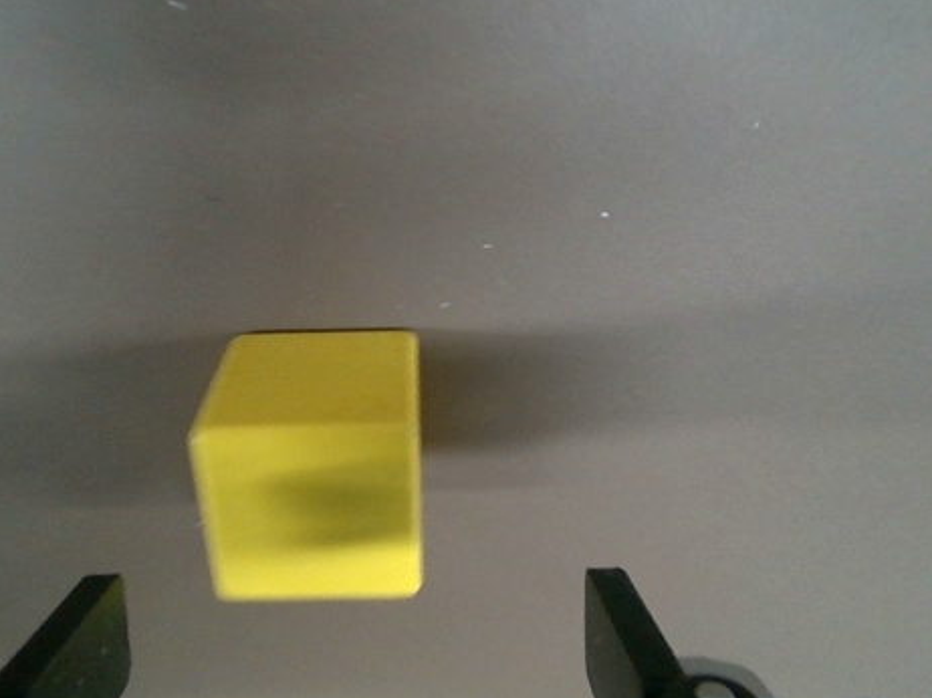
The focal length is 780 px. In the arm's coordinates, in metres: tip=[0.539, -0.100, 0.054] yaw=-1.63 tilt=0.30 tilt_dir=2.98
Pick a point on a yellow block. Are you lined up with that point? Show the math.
Yellow block: pixel (313, 467)
Spot straight below the gripper: (365, 511)
Offset right in the picture ≈ -0.012 m
Offset up in the picture ≈ 0.012 m
Picture right, in the arm's axes = (cos(yaw), sin(yaw)) = (cos(-1.63), sin(-1.63)) = (-0.059, -0.998)
Picture up, in the arm's axes = (-sin(yaw), cos(yaw)) = (0.998, -0.059)
Move = offset right · picture right + offset up · picture up = -0.012 · (-0.059, -0.998) + 0.012 · (0.998, -0.059) = (0.013, 0.011) m
New position = tip + move = (0.539, -0.100) + (0.013, 0.011) = (0.552, -0.089) m
Distance to move = √(0.013² + 0.011²) = 0.017 m
Lined up (within 0.02 m)? 0.017 < 0.02, so yes
